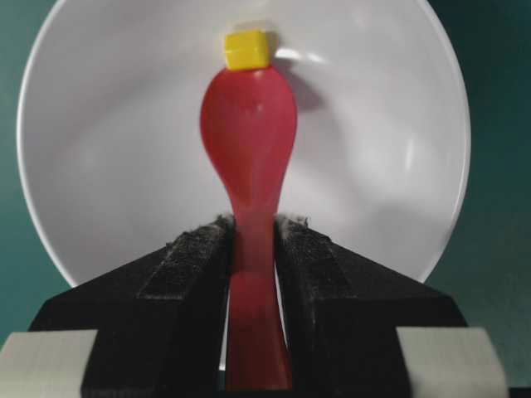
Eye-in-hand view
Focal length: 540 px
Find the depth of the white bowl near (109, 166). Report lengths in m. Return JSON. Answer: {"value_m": 0.211}
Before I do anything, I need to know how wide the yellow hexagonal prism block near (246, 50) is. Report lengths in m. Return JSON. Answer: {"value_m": 0.015}
